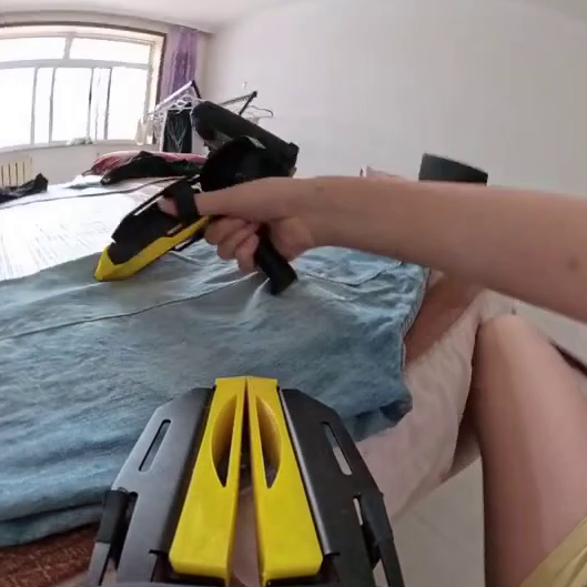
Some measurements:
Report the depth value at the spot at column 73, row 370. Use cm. It's 27.4 cm away.
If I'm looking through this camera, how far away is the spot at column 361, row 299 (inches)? It's 23.3 in away.
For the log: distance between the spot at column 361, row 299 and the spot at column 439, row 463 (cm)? Approximately 32.3 cm.
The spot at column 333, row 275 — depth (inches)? Somewhere near 26.3 in.
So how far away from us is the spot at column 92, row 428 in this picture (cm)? I'd estimate 20.9 cm.
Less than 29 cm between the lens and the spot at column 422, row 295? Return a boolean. False
